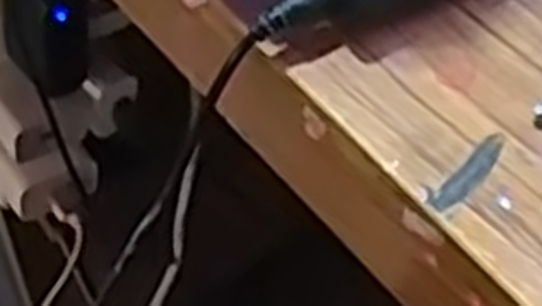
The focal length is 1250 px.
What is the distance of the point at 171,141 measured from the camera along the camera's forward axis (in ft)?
2.497

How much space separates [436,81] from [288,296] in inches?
29.69

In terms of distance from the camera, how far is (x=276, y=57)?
35.6 centimetres

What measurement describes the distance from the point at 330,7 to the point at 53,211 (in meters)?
0.384

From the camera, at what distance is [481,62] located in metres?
0.354

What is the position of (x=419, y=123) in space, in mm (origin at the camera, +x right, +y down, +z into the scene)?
(41, -8, 341)

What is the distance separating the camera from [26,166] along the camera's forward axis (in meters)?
0.680

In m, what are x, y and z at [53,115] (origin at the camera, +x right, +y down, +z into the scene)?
(-0.115, -0.020, 0.662)

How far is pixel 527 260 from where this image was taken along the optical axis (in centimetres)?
31.4

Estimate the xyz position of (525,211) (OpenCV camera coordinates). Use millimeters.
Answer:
(66, 15, 324)

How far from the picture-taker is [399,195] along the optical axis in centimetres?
33.3

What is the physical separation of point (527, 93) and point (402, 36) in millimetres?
40

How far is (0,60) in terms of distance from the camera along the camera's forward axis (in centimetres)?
68.6

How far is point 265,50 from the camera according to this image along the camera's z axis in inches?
13.96

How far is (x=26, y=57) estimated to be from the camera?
633 millimetres
